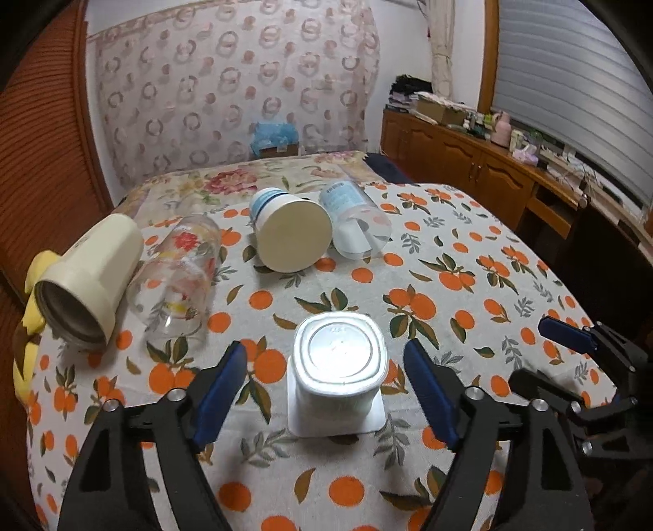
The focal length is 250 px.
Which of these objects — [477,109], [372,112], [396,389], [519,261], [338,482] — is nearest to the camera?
[338,482]

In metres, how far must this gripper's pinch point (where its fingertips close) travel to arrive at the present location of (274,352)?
0.06

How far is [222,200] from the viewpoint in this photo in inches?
36.59

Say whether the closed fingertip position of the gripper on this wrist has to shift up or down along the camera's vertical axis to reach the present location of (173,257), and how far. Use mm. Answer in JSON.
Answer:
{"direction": "up", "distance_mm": 49}

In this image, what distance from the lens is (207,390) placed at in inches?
2.88

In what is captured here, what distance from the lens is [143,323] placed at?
177 millimetres

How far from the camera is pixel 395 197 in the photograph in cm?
36.0

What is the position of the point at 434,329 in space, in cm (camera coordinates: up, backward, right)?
(-4.4, -19.4, 9.1)

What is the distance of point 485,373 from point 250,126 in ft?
6.92

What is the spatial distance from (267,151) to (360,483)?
6.321ft

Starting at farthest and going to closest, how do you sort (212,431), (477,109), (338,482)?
(477,109) > (338,482) > (212,431)

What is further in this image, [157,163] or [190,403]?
[157,163]

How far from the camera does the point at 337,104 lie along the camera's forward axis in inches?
67.33

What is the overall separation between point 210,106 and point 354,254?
1969mm

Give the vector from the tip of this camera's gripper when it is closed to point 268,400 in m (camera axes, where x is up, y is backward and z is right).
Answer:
(-0.046, -0.020, -0.038)

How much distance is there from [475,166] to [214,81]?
1907mm

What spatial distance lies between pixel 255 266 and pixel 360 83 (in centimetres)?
213.0

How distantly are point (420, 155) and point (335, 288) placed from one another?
1.82 m

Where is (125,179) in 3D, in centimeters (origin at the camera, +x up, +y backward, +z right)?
(83.0, -150.0, -170.3)

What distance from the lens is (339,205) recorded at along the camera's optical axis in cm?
23.5

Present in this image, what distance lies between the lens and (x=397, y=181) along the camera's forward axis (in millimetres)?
1089

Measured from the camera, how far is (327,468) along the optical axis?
119 mm

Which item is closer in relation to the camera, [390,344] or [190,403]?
[190,403]

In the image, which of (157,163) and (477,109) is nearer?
(477,109)

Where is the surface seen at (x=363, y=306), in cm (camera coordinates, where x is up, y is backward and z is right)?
(-2.5, -21.1, 3.1)

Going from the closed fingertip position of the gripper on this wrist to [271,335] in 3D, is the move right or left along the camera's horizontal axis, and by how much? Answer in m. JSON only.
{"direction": "left", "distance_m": 0.042}

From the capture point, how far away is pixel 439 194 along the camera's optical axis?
38.5 cm
